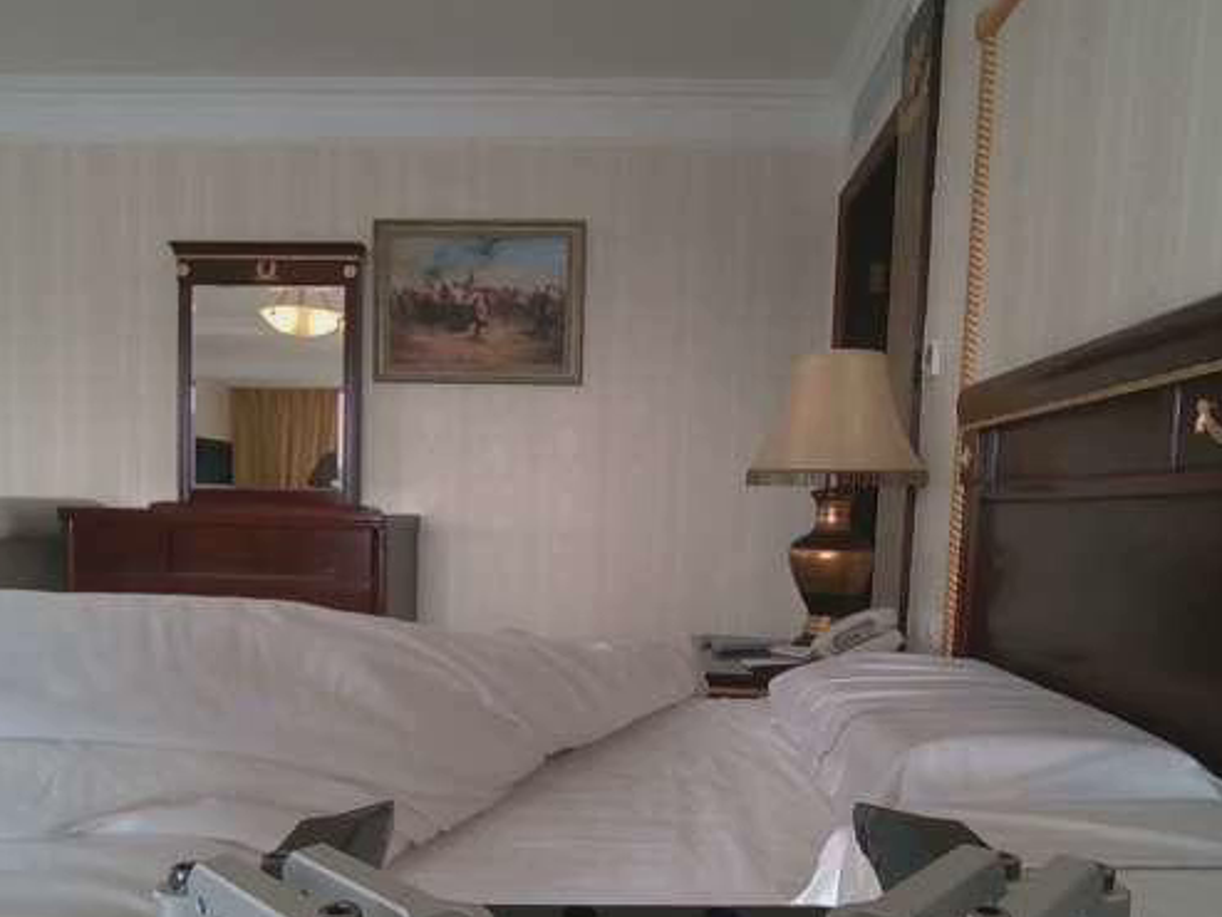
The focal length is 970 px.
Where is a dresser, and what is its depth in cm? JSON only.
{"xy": [276, 548], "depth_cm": 331.7}
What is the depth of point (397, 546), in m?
3.476
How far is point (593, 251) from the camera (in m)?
3.615
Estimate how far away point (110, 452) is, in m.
3.802
